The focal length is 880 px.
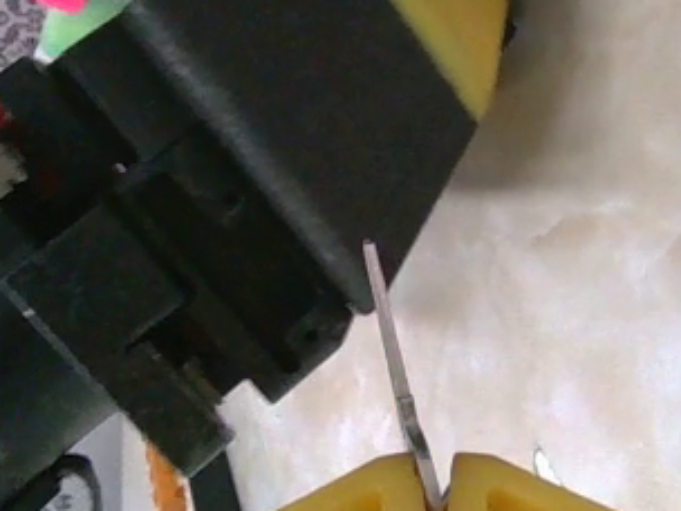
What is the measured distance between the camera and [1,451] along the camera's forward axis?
159mm

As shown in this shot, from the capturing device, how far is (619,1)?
14.7cm

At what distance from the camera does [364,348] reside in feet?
0.857

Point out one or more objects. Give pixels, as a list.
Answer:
- key (386, 314)

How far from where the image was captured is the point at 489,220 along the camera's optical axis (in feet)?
0.628

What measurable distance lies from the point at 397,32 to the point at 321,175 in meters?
0.028

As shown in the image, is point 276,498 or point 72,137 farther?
point 276,498

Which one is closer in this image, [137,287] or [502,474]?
[502,474]

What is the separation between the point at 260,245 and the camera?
0.144 metres

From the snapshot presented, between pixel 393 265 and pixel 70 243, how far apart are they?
0.049 m

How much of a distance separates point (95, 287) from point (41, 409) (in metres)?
0.036

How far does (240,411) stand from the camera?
15.46 inches

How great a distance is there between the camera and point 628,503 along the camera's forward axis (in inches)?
5.93

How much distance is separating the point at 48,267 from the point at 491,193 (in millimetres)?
96

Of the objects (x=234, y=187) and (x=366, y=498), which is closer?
(x=366, y=498)

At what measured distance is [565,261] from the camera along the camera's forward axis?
16.5 centimetres

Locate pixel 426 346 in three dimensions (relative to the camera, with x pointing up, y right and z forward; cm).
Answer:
(-2.2, 2.2, 22.2)

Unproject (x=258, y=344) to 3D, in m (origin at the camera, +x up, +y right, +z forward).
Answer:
(-0.014, -0.013, 0.145)
